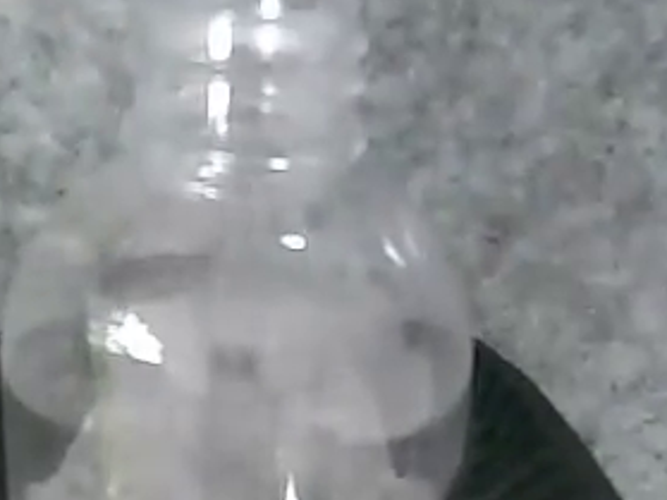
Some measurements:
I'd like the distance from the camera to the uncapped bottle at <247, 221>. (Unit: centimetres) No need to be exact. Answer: That's 11 cm.
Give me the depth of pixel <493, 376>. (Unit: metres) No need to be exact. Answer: I'd say 0.12 m.
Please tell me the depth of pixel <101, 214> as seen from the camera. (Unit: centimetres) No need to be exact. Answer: I'd say 11 cm.
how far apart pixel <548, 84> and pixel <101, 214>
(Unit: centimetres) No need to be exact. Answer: Approximately 5 cm.
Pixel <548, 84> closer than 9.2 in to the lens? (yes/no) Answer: Yes.
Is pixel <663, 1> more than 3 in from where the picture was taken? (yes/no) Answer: Yes.
